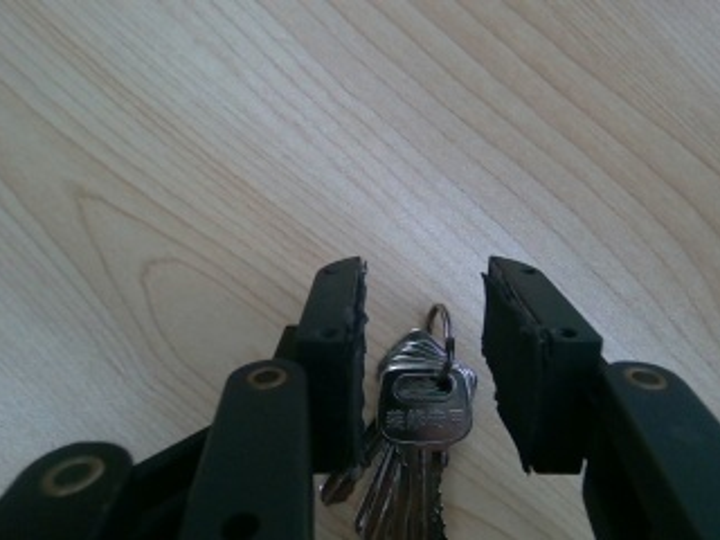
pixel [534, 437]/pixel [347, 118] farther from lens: pixel [347, 118]
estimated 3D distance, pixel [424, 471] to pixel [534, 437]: 5.8 cm
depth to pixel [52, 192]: 14.3 cm
